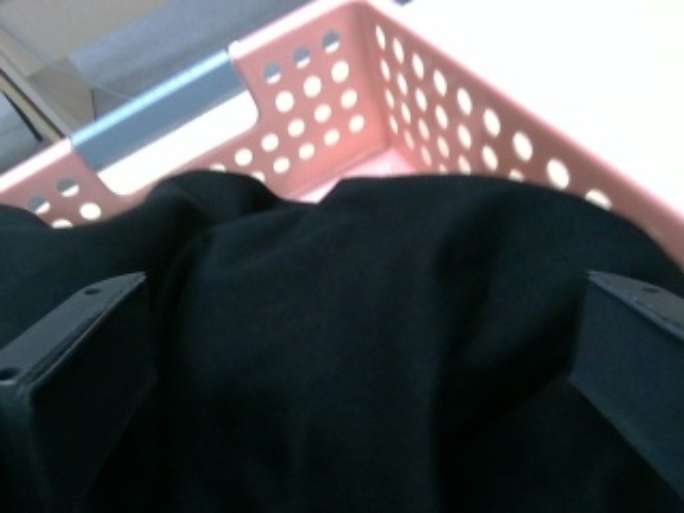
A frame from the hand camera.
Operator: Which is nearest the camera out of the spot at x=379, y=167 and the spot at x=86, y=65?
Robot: spot at x=379, y=167
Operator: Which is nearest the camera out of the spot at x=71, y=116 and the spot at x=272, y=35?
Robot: spot at x=272, y=35
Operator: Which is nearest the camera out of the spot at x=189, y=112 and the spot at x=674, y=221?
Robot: spot at x=674, y=221
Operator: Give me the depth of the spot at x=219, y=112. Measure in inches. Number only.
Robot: 8.4
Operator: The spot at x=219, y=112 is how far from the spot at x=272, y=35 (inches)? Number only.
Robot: 1.6
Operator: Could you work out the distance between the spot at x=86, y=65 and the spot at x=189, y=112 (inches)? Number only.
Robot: 85.8
